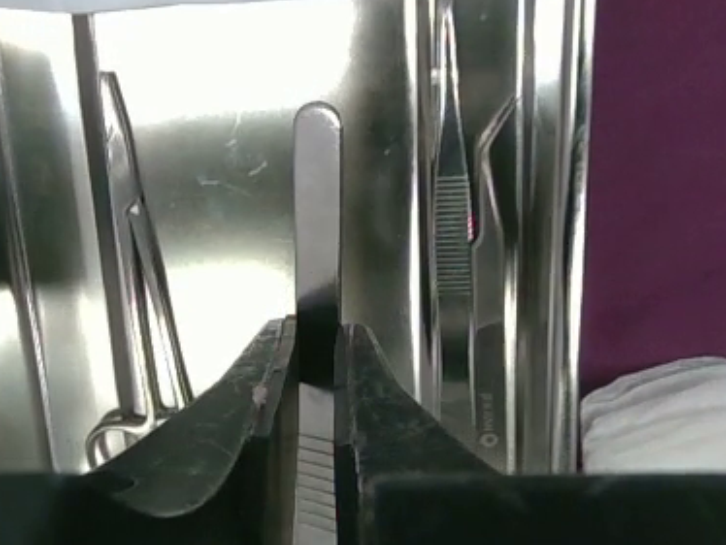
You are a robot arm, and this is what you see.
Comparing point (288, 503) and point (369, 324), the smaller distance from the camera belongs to point (288, 503).
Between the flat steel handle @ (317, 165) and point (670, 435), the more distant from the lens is point (670, 435).
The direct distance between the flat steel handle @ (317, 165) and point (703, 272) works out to 12.4 centimetres.
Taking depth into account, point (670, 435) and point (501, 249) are 7.0 centimetres apart.
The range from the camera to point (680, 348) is 21.5 centimetres.
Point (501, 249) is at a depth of 20.7 centimetres.
